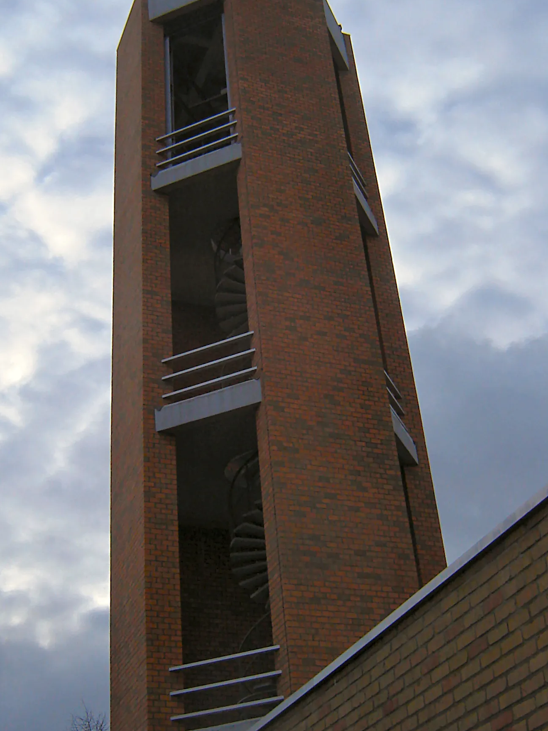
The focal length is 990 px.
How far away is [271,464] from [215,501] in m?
3.28

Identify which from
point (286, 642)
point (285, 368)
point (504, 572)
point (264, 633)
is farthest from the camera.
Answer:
point (264, 633)

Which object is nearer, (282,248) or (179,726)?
(179,726)

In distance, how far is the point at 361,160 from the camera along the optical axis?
1646 centimetres

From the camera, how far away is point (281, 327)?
39.4ft

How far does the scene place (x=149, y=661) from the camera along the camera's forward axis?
10.4 meters

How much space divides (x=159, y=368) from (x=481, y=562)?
25.5 ft

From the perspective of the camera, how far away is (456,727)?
5.19 metres

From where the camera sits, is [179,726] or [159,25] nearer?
[179,726]

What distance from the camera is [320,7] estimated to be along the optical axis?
15659mm

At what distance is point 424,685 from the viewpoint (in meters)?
5.50

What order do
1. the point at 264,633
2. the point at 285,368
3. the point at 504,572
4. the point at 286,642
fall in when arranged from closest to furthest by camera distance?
1. the point at 504,572
2. the point at 286,642
3. the point at 285,368
4. the point at 264,633

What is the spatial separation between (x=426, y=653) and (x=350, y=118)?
12766 mm

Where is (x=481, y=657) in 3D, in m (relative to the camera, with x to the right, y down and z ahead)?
(1.04, 1.46, 5.06)

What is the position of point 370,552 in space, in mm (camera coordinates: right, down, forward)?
(1039, 2016, 10819)

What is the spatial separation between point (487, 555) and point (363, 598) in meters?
5.50

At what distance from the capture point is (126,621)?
36.9 feet

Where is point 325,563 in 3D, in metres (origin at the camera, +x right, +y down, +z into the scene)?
(0.54, 2.07, 10.50)

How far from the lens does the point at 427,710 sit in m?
5.44

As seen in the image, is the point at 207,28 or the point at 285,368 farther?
the point at 207,28

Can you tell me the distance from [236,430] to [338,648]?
10.4 ft

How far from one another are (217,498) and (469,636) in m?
8.93

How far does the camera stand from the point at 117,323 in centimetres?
1386
